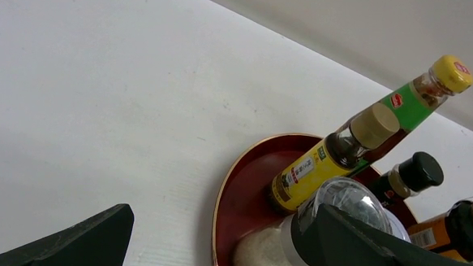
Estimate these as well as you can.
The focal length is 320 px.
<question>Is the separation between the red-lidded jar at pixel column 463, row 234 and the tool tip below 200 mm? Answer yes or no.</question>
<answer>no</answer>
